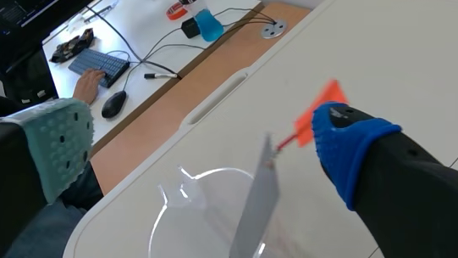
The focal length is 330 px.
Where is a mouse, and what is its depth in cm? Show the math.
Position in the image: (114, 103)
Edge pixels: (102, 116), (125, 93)
Apparent span = √((125 − 102)² + (116 − 93)²) = 33 px
Real span ≈ 9.4 cm
Depth = focal length × real span ÷ apparent span = 330 × 9.4 ÷ 33 = 94.0 cm
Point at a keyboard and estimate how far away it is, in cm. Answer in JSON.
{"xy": [88, 59], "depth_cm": 130.8}
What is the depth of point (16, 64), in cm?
222.1
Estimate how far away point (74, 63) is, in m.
1.366
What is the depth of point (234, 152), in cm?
38.4
